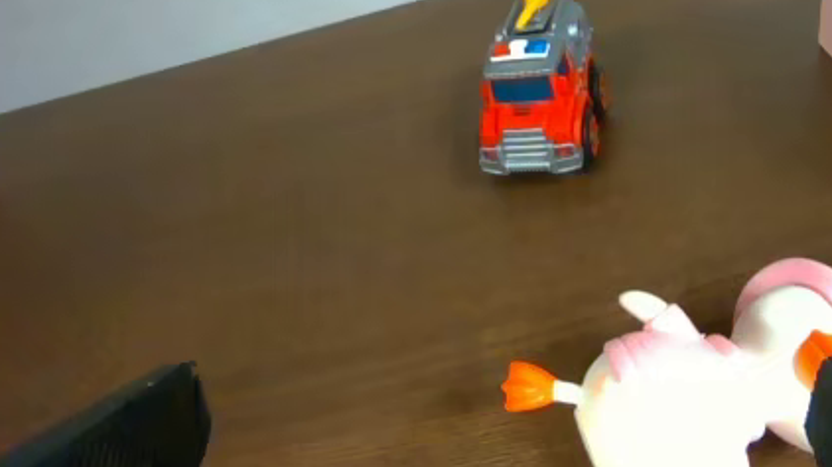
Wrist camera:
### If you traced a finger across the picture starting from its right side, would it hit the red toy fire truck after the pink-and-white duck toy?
yes

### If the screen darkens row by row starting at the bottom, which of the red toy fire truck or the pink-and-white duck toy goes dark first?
the pink-and-white duck toy

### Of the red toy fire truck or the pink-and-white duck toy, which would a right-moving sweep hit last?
the pink-and-white duck toy

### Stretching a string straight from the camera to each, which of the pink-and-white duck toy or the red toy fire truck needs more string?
the red toy fire truck

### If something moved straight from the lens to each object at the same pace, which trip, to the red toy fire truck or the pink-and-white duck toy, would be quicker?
the pink-and-white duck toy

